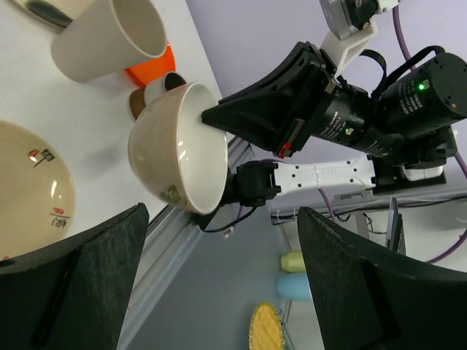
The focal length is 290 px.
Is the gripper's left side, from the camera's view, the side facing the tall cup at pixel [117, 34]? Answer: yes
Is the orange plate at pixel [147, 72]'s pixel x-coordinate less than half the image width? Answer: yes
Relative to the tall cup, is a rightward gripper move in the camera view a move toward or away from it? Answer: away from
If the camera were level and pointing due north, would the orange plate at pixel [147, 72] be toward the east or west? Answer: west
